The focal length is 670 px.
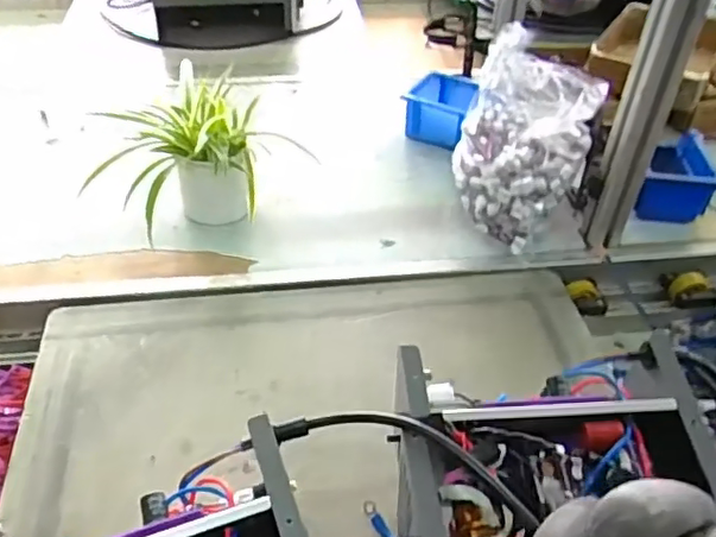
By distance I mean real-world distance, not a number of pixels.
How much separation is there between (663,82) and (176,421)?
595 millimetres

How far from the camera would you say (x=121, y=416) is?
65.2cm

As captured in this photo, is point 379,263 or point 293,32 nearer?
point 379,263

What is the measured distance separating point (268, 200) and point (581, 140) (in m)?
0.404

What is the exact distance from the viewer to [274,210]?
88.7 cm

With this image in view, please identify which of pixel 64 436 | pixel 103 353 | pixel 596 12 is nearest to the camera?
pixel 64 436

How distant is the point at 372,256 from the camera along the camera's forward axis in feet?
2.737

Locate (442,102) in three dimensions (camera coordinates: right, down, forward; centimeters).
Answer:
(12.4, -24.4, 99.4)

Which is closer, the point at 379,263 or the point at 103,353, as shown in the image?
the point at 103,353

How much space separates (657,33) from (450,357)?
0.389 meters

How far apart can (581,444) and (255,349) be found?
35.9cm

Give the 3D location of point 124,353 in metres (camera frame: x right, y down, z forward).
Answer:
(-0.245, 0.089, 0.706)

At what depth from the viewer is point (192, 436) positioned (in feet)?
2.077

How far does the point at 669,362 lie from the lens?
0.499 metres

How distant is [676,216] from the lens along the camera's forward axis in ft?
2.950

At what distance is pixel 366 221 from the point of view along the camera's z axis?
89.9cm

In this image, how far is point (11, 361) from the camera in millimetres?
742

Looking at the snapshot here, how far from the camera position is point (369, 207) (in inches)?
36.81

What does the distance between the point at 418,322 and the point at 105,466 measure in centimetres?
35.7

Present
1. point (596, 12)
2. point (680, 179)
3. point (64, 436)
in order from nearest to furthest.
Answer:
point (64, 436), point (680, 179), point (596, 12)

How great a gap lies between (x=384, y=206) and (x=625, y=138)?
0.328m

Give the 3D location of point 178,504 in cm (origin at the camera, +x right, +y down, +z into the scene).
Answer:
(-12.8, 16.8, 48.1)

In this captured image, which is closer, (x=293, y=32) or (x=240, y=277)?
(x=240, y=277)
